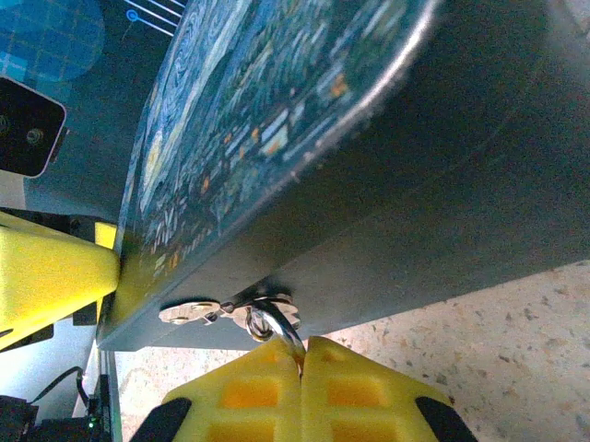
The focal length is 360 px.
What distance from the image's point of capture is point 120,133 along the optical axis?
652 millimetres

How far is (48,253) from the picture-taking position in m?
0.122

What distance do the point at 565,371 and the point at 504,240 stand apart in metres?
0.033

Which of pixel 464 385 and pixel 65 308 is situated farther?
pixel 65 308

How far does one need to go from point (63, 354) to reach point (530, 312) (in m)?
0.817

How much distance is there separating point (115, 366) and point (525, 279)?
0.521 metres

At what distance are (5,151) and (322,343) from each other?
18.3 centimetres

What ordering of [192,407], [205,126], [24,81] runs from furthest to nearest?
[24,81] > [205,126] > [192,407]

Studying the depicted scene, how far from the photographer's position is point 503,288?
0.298ft

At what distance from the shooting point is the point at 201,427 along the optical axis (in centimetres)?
5.7

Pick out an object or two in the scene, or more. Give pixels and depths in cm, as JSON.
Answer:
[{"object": "padlock", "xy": [267, 313], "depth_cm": 9.0}, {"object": "key", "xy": [295, 354], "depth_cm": 8.1}]

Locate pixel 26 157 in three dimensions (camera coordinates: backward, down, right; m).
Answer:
(-0.183, -0.035, -0.139)

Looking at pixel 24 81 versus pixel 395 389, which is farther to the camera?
pixel 24 81

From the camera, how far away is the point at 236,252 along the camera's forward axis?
66 mm

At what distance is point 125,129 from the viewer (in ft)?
2.149

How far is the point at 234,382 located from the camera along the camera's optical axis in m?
0.071

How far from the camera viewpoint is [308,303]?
10.1cm

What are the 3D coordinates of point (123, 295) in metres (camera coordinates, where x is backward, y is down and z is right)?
(-0.118, 0.023, -0.057)
